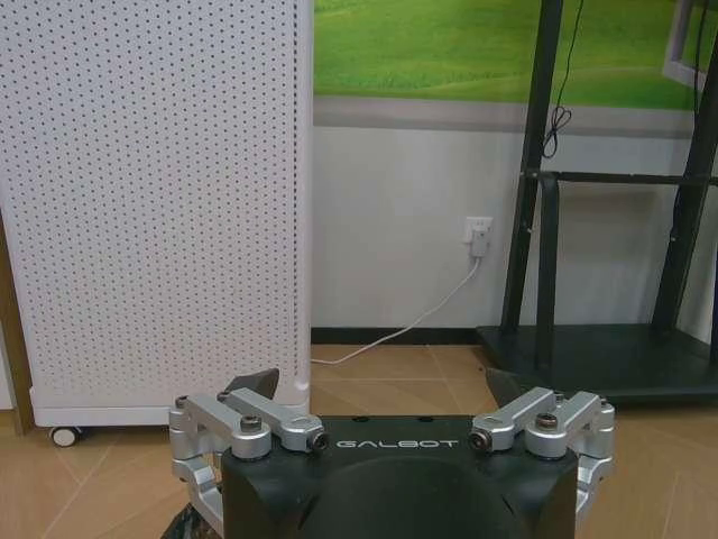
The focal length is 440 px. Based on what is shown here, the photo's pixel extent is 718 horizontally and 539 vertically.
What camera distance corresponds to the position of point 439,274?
1439mm

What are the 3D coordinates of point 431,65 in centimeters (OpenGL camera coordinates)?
(20.4, 60.2, -126.3)

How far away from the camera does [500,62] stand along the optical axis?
1.273 meters

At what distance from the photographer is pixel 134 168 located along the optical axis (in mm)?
784

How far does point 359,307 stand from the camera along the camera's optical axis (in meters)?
1.451

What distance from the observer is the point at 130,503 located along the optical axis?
31.16 inches

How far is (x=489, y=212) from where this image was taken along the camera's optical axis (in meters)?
1.395

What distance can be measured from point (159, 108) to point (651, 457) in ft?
4.025

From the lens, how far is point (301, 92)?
2.552ft

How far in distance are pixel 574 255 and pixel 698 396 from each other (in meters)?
0.537

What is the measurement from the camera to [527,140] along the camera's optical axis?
121.9 centimetres

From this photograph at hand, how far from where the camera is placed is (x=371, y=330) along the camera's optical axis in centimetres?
146.8

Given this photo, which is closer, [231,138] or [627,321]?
[231,138]

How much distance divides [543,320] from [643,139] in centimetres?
71.5

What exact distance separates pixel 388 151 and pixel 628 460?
997 millimetres

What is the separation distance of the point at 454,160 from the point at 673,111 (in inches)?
27.45

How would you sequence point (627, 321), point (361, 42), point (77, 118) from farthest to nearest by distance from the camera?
point (627, 321), point (361, 42), point (77, 118)

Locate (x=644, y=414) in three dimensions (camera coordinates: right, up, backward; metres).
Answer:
(0.731, -0.361, -1.122)

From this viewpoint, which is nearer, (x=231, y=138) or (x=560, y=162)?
(x=231, y=138)

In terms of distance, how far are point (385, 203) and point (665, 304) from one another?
3.145 feet

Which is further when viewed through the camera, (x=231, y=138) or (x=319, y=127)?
(x=319, y=127)

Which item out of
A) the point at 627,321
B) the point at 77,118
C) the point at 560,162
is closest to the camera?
the point at 77,118

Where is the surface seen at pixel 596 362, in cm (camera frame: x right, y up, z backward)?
(65.4, -24.3, -121.4)
